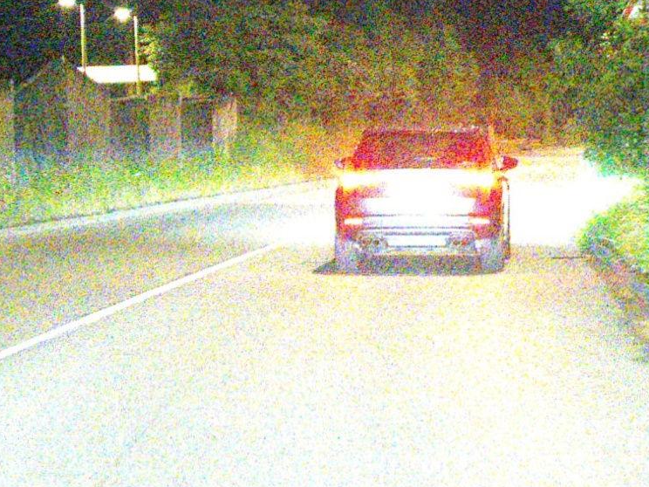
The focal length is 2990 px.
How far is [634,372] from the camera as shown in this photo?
18.9 m

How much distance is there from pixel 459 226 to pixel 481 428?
15064 mm

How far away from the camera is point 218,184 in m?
58.4

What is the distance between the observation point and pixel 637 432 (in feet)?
49.4

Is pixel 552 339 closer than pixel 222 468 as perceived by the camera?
No

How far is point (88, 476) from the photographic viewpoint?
42.7 ft

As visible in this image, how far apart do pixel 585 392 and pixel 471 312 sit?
7.63 m

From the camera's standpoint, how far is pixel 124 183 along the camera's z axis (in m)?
50.6

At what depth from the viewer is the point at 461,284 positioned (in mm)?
28835

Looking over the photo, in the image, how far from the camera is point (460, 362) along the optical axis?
19.5 meters

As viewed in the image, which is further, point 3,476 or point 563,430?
point 563,430

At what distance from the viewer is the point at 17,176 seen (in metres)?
46.1

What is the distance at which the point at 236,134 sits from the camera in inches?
2675

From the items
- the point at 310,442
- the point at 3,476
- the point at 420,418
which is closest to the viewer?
the point at 3,476

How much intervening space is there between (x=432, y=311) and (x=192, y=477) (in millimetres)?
12091

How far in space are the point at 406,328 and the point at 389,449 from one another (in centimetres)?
850

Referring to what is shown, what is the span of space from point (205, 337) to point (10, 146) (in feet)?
80.8

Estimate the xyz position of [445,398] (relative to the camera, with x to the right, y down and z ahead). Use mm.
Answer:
(683, 872, 17003)

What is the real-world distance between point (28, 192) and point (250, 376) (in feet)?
87.2

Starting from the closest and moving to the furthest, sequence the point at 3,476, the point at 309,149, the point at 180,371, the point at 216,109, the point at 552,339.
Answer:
1. the point at 3,476
2. the point at 180,371
3. the point at 552,339
4. the point at 216,109
5. the point at 309,149

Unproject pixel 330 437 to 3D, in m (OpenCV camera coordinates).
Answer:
(0.03, 0.96, 14.85)

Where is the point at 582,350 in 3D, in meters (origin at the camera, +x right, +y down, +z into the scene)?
(1.77, 0.73, 20.56)

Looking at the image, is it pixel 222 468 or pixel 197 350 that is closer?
pixel 222 468
